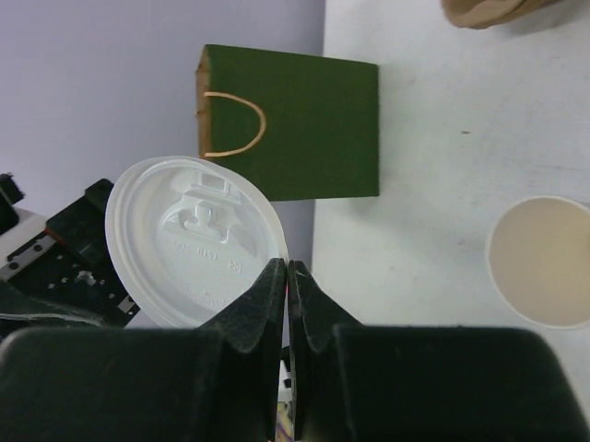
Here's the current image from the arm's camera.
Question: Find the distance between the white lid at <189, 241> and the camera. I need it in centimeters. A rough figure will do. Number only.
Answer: 17

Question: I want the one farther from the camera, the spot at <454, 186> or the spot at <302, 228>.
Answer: spot at <302, 228>

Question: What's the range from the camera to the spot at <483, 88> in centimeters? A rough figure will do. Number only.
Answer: 40

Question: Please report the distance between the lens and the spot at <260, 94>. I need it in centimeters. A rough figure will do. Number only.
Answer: 49

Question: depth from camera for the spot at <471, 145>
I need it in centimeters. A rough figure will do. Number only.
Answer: 41

